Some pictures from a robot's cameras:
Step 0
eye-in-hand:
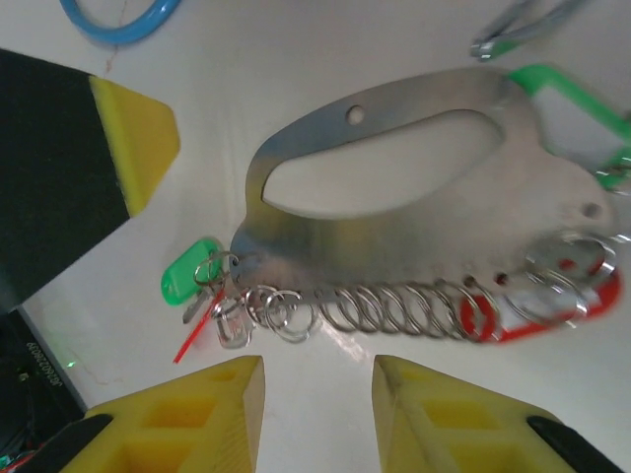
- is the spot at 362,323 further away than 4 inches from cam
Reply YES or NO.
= YES
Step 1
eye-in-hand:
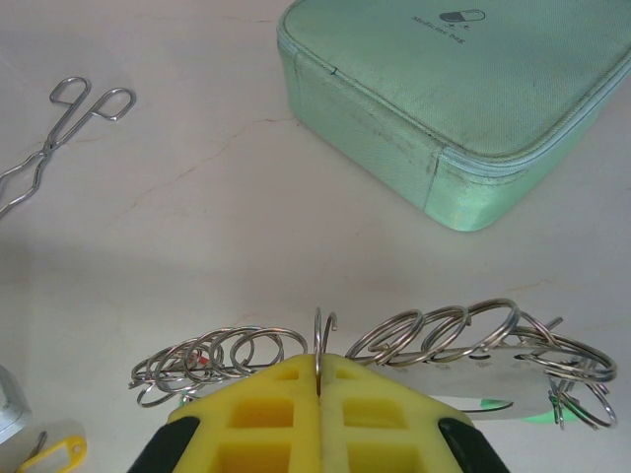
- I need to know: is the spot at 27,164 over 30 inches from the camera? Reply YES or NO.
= NO
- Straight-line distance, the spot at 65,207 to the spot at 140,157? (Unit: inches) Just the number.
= 3.4
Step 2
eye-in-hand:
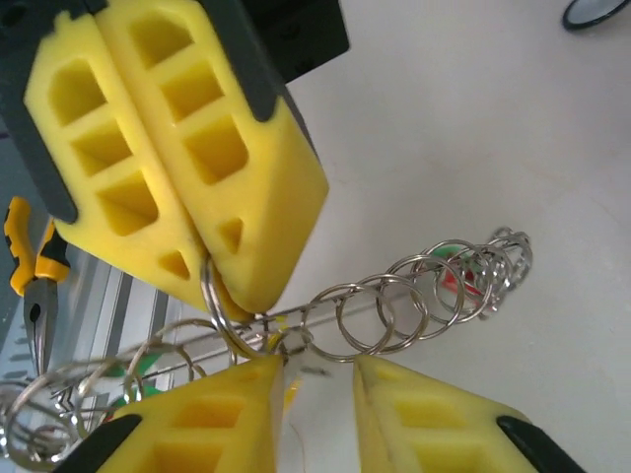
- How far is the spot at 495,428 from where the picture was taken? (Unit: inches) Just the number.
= 2.4
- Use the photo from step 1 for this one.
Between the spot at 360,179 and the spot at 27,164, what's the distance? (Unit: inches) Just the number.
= 13.9
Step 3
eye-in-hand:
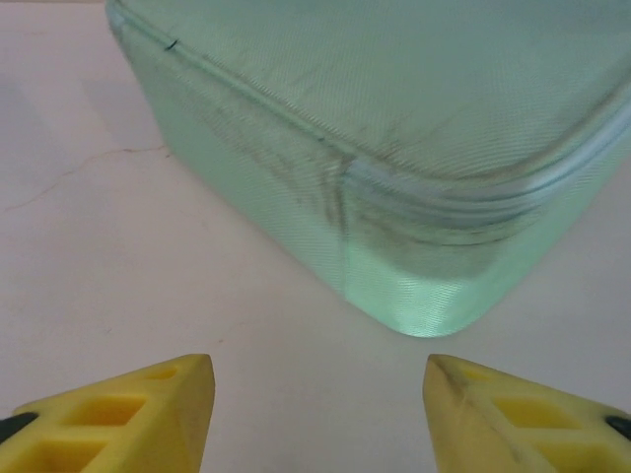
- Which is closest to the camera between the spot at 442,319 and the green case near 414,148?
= green case near 414,148
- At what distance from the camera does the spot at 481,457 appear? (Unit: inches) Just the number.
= 2.5
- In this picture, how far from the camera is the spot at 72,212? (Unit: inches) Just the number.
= 9.2
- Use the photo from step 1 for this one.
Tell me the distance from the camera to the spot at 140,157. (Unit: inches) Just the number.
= 15.8
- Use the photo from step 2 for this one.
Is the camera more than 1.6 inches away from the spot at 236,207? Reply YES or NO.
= YES
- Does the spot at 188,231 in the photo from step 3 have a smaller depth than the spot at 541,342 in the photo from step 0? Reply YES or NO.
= NO
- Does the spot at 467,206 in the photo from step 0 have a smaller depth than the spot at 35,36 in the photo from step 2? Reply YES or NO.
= NO
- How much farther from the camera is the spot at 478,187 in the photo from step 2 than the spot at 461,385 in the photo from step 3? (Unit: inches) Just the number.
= 6.3
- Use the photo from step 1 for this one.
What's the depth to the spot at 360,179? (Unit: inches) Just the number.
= 14.3
